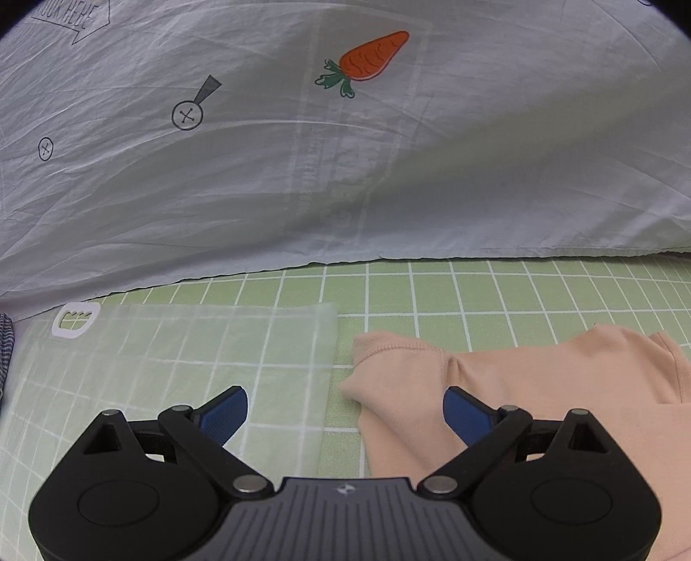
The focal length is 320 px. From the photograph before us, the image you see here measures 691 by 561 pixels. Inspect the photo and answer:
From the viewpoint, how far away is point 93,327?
0.917 ft

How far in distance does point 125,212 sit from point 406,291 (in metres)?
0.281

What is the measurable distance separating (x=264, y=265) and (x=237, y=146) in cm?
12.0

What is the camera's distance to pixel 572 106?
0.566 feet

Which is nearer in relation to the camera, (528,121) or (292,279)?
(528,121)

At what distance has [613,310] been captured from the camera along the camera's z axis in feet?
0.750

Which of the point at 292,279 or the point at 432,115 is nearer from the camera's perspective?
the point at 432,115

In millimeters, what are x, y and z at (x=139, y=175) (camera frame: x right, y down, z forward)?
(-187, -127, 230)

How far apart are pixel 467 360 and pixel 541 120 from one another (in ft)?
0.672

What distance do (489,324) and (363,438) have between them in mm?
134

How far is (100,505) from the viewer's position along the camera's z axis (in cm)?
4.2

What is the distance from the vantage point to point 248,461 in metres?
0.184

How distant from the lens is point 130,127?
19.8 cm

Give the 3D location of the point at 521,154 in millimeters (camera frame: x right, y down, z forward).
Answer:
(150, -136, 218)

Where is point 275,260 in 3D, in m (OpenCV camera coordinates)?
(-0.067, -0.053, 0.305)

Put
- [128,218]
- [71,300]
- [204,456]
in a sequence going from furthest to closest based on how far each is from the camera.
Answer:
[71,300] → [128,218] → [204,456]

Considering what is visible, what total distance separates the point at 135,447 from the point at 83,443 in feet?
0.063

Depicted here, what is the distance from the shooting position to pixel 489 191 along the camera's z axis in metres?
0.251

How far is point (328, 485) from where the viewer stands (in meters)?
0.061

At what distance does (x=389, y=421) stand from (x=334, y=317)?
0.341 ft

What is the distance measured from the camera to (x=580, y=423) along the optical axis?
75 millimetres

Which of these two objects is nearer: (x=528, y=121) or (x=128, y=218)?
(x=528, y=121)

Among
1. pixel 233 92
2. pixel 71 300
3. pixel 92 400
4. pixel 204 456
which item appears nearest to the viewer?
pixel 204 456
